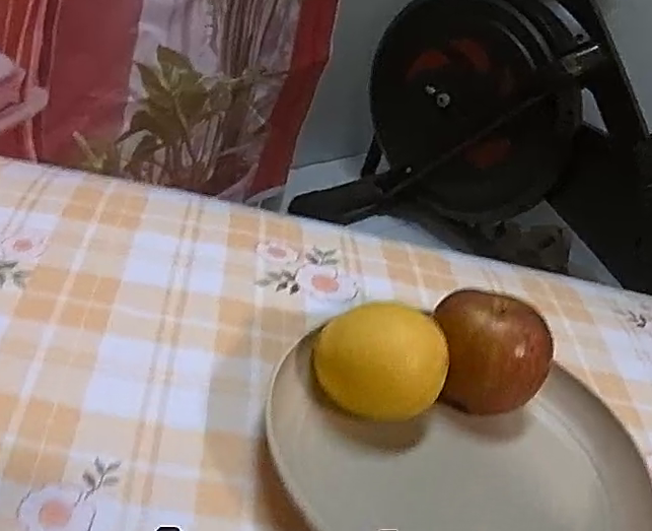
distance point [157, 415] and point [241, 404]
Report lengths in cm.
4.2 cm

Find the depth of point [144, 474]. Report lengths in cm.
30.4 cm

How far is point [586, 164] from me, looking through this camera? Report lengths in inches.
53.1 in

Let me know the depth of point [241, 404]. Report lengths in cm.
35.6 cm

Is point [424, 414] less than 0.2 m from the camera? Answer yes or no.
no

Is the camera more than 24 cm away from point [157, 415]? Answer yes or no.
yes

